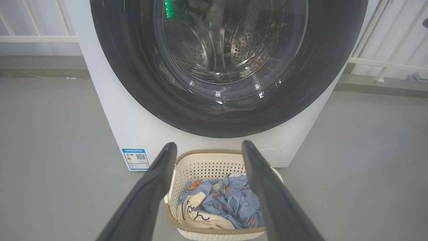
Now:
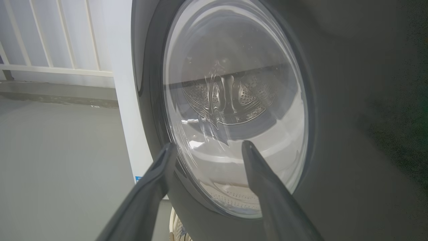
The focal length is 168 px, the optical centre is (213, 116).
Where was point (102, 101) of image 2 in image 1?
[78, 71]
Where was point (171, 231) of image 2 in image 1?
[166, 202]
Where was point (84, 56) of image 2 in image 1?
[49, 19]
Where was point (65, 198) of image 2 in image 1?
[49, 177]
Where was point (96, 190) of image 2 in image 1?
[82, 166]
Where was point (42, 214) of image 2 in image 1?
[26, 195]
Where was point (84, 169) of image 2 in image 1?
[66, 146]
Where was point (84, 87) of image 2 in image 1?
[55, 57]
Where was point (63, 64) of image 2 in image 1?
[27, 31]
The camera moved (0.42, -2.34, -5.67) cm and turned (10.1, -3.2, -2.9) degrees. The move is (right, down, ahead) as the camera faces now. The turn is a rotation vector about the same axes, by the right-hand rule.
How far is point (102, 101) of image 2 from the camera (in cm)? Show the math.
In image 1: (78, 71)
Lens distortion: small
Without the rotation = (78, 71) rotated by (-10.1, 3.2, 2.9) degrees = (98, 97)
Parallax in x = 98 - 102 = -4 px, too small to triangulate
Depth by eye ~ 115.3 cm
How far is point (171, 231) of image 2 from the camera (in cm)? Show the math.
In image 1: (166, 202)
Lens distortion: small
Without the rotation = (166, 202) rotated by (-10.1, 3.2, 2.9) degrees = (166, 239)
Parallax in y = 239 - 231 = 8 px, too small to triangulate
Depth by eye ~ 39.2 cm
